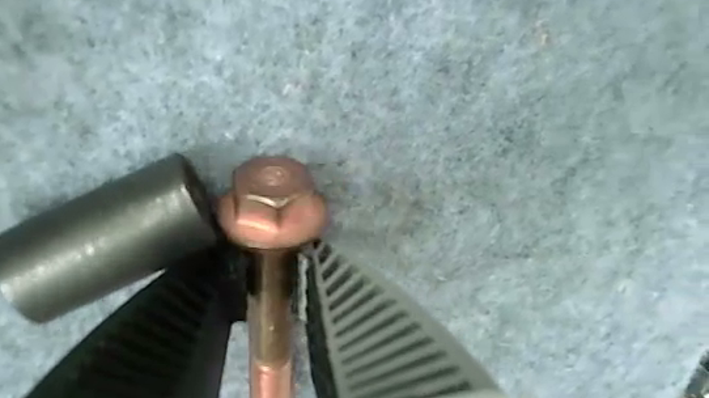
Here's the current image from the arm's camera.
Tell me if the dark grey metal sleeve @ (100, 238) is wider than 0.71 cm. True or false? Answer: true
For the copper hex-flange bolt @ (267, 297) and the dark grey metal sleeve @ (100, 238), which is farther from the camera? Reply in plain English. Answer: In terms of distance to the camera, between the copper hex-flange bolt @ (267, 297) and the dark grey metal sleeve @ (100, 238) the larger belongs to the copper hex-flange bolt.
